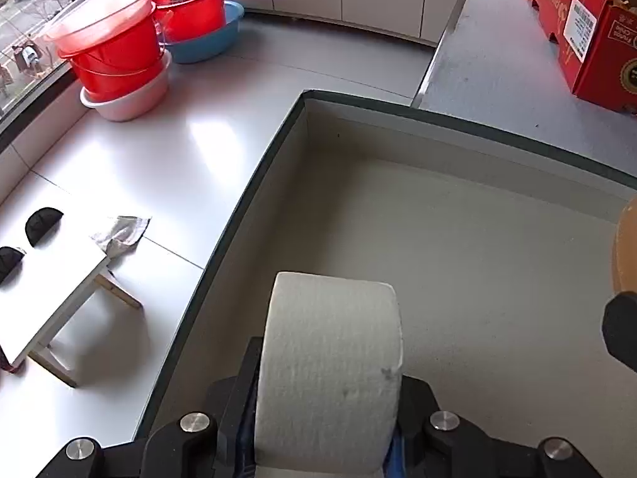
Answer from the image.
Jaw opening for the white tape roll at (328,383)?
Close to 2.9 centimetres.
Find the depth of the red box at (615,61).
That's 19.4 centimetres.
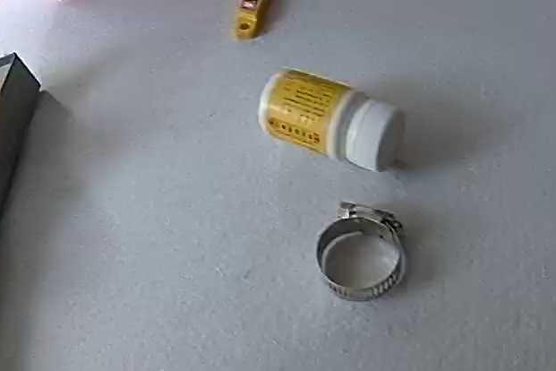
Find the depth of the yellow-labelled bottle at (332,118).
That's 23.0 centimetres.
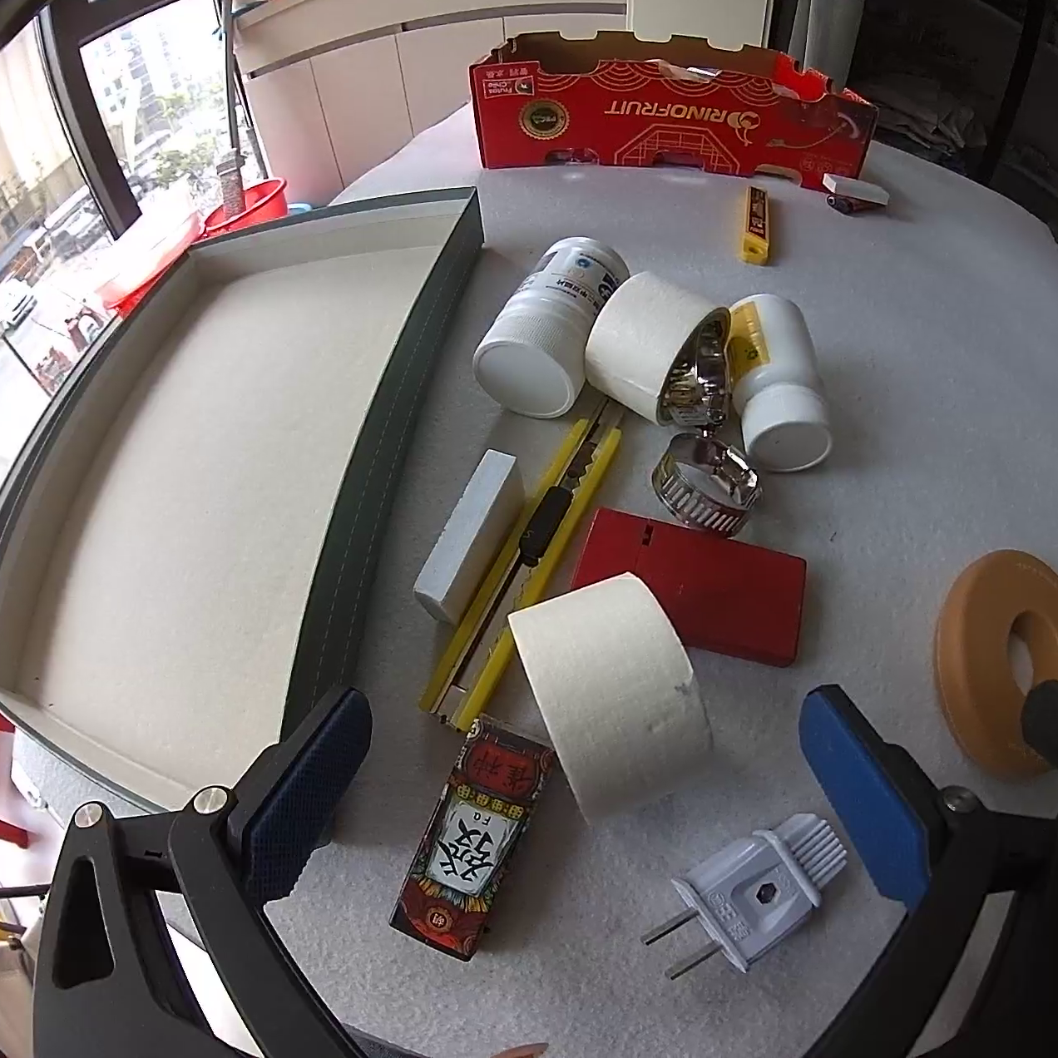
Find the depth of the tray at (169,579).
That's 14.8 centimetres.
